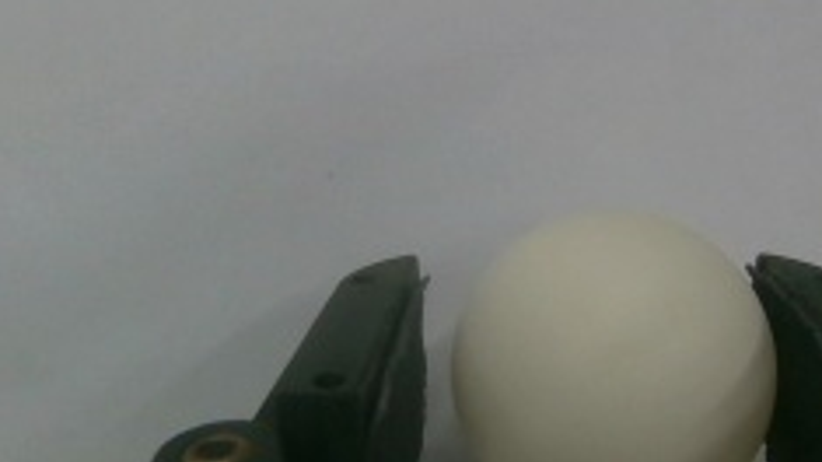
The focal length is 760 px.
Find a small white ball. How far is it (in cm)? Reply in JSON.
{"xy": [617, 365], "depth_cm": 7.1}
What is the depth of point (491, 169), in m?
0.139
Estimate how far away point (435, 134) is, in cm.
14.2
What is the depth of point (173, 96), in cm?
14.1
